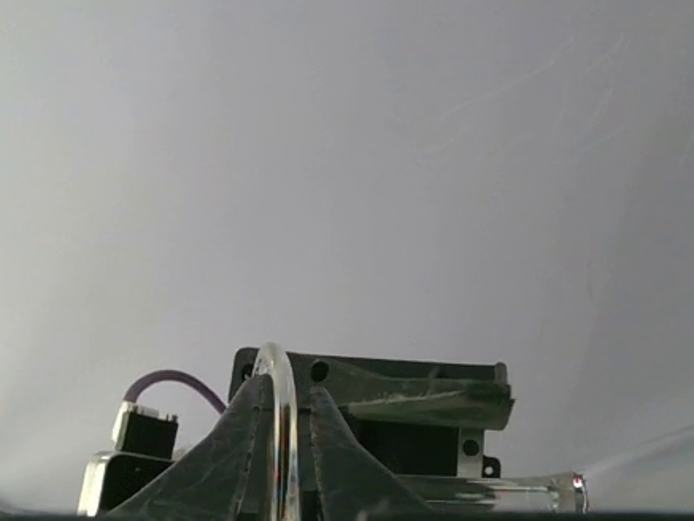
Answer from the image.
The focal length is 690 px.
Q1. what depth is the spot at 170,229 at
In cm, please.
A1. around 68.1 centimeters

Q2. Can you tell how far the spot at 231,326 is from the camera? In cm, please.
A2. around 72.0 centimeters

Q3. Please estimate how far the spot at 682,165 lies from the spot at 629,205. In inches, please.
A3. around 2.2 inches

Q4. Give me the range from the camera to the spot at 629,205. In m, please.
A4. around 0.676 meters

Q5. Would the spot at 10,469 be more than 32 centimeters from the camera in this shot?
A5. yes

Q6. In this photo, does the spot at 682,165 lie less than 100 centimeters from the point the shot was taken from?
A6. yes

